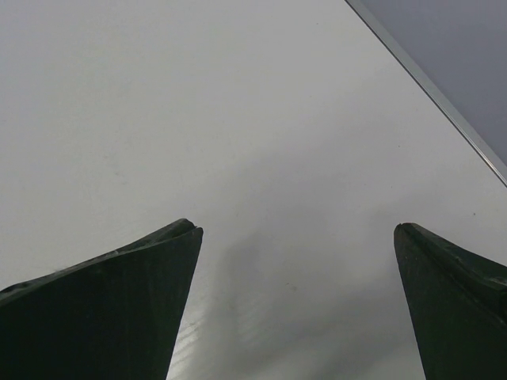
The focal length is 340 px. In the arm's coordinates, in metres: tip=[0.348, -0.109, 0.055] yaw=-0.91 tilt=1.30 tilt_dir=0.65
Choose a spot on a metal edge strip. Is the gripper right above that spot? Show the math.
Metal edge strip: at (483, 150)
Spot straight below the gripper: (292, 258)
Error right in the image: about 0.134 m
Error up in the image: about 0.079 m
Image right, in the arm's axes = (cos(yaw), sin(yaw)) = (cos(-0.91), sin(-0.91)) = (0.614, -0.790)
Image up, in the arm's axes = (-sin(yaw), cos(yaw)) = (0.790, 0.614)
Move = error right * image right + error up * image up = 0.134 * (0.614, -0.790) + 0.079 * (0.790, 0.614) = (0.145, -0.057) m
Target = tip + move = (0.348, -0.109) + (0.145, -0.057) = (0.493, -0.166) m
Length of the move = sqrt(0.145^2 + (-0.057)^2) = 0.156 m
Lined up (within 0.02 m)? 0.156 >= 0.02, so no
